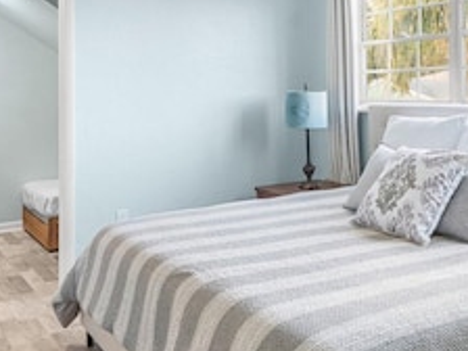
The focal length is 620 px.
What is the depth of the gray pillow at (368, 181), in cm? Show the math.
Opposite edges: (388, 146), (346, 209)
Physical size: about 39.7 cm
Apparent size = sqrt((388 - 346)^2 + (209 - 146)^2) = 76 px
Depth = focal length * physical size / apparent size = 620 * 39.7 / 76 = 323.9 cm
